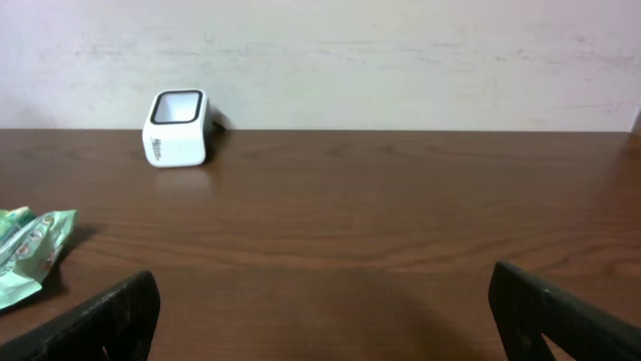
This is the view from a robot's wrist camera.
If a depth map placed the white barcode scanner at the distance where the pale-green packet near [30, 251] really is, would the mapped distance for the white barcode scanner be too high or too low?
too low
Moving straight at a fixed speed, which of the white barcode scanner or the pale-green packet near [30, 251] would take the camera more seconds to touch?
the white barcode scanner
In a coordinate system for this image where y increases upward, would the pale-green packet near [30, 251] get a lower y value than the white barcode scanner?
yes
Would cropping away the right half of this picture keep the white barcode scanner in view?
yes
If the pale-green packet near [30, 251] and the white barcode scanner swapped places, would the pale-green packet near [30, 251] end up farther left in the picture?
no
